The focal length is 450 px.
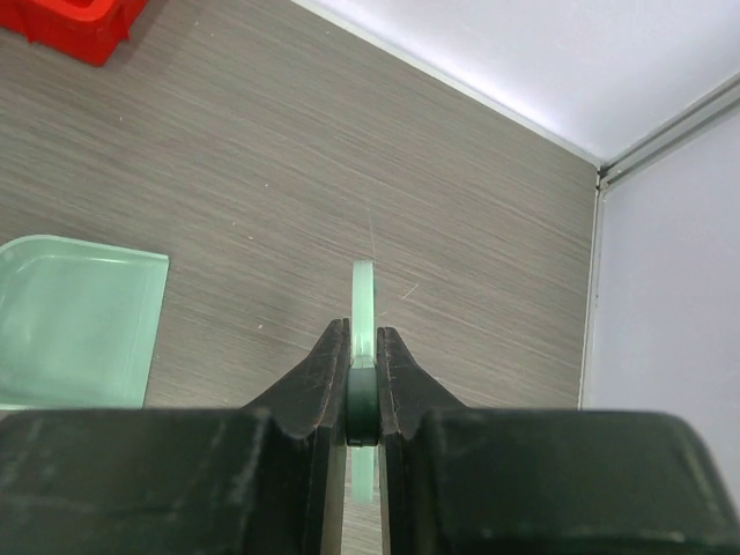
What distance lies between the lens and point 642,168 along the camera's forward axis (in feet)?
2.133

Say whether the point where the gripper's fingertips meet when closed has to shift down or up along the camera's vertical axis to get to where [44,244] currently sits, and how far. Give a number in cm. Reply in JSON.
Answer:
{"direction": "up", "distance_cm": 4.6}

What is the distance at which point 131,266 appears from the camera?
404 millimetres

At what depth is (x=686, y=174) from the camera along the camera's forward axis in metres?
0.571

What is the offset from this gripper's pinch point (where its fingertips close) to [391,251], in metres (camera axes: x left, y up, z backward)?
(-0.024, 0.046, -0.355)

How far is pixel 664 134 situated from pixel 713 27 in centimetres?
14.3

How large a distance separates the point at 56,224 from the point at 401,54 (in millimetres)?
464

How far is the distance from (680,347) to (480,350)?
0.703 feet

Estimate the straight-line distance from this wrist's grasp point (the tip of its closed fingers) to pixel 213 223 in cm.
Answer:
33.9

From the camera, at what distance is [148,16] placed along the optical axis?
494 millimetres

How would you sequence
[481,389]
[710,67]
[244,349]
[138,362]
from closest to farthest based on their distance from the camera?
[138,362] → [244,349] → [481,389] → [710,67]

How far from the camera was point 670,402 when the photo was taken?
0.471 meters

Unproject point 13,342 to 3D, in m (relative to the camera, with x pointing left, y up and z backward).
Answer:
(0.285, -0.052, -0.355)

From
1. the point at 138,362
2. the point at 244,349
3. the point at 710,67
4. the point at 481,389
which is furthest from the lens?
the point at 710,67

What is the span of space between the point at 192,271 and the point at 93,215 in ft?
0.329

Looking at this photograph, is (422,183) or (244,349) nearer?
(244,349)

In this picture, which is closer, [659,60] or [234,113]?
[234,113]

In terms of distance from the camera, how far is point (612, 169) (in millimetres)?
691

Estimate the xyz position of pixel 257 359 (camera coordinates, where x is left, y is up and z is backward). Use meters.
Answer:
(0.105, -0.075, -0.417)

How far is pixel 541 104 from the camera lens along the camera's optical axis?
0.654m

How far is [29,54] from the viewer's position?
1.428ft

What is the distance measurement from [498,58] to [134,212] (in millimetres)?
497

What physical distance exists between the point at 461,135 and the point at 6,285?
518mm

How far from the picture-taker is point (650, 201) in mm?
610

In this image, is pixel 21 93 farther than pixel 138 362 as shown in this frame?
Yes

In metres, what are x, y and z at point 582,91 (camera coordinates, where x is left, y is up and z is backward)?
(-0.289, 0.255, -0.618)

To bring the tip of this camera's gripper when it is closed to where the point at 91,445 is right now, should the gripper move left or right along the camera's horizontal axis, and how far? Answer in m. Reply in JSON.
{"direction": "left", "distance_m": 0.017}
